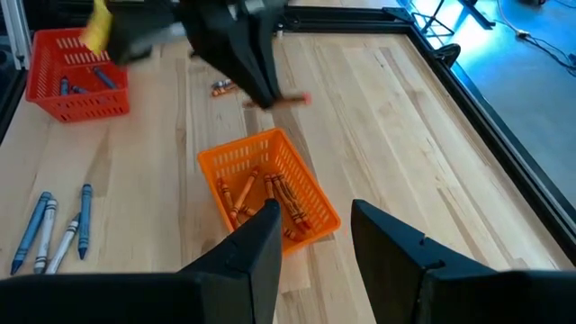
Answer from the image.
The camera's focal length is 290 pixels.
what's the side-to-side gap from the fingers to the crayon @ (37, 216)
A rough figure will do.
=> left: 0.30 m
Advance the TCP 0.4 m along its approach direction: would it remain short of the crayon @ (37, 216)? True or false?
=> false
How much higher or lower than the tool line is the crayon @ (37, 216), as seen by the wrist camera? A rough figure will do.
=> down: 0.11 m
